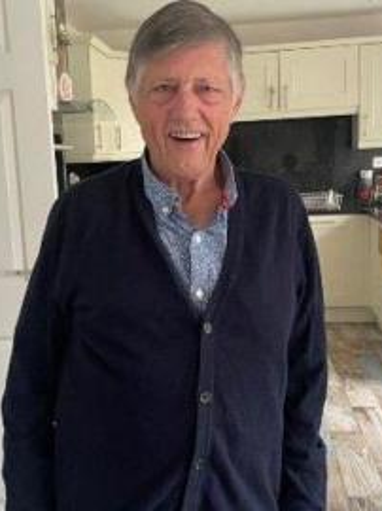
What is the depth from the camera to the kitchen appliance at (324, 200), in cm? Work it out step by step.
Edges: (301, 199), (343, 196)
Physical span parallel to the image plane ≈ 34.2 cm
Span in pixels = √((343 − 301)² + (199 − 196)²) = 42 px
Focal length ≈ 630 px
Distance from the camera = focal length × physical span ÷ span in pixels = 630 × 34.2 ÷ 42 = 513.0 cm
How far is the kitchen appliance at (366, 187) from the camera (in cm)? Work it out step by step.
Edges: (365, 169), (365, 205)
Physical span parallel to the image plane ≈ 29.3 cm
Span in pixels = 205 − 169 = 36 px
Distance from the camera = focal length × physical span ÷ span in pixels = 630 × 29.3 ÷ 36 = 512.8 cm
